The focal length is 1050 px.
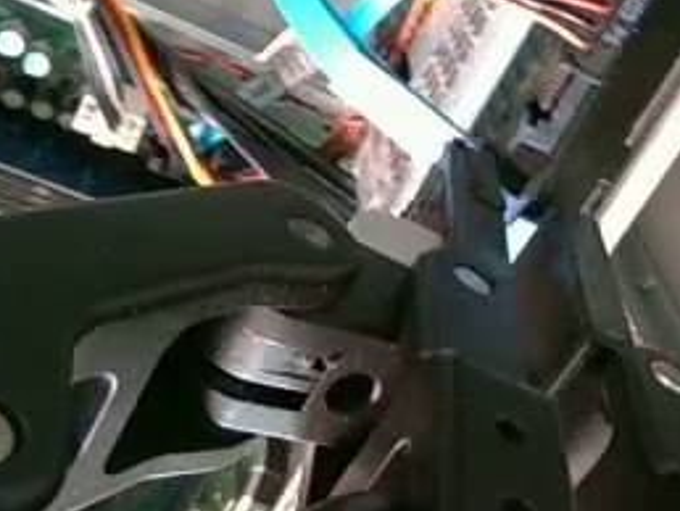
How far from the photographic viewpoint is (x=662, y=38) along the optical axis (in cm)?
19.9

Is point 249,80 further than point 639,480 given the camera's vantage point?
Yes

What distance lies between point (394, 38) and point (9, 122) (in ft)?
0.44

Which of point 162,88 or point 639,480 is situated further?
point 162,88

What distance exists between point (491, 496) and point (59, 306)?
3.8 centimetres

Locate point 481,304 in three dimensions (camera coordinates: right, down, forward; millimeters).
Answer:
(16, 5, 115)

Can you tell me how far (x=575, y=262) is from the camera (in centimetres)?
13.9

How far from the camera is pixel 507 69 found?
0.688ft

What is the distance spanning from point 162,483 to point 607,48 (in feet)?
0.98

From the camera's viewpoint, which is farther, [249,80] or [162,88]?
[249,80]

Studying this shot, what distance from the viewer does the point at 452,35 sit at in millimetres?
243

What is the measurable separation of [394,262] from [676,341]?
186 mm

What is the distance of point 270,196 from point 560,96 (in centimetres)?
10.5

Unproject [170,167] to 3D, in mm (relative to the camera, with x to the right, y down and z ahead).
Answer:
(-54, -28, 346)

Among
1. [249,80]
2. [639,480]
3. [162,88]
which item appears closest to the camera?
[639,480]

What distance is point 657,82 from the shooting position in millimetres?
204

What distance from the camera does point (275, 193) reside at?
117mm

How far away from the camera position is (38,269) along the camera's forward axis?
89 millimetres

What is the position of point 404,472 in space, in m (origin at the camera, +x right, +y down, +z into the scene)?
(0.006, 0.019, 0.091)

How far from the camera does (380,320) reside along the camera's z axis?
11.5cm

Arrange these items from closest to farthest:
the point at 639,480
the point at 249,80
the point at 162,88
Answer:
the point at 639,480
the point at 162,88
the point at 249,80

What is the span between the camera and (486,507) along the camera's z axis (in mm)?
80

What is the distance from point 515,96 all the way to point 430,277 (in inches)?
4.17
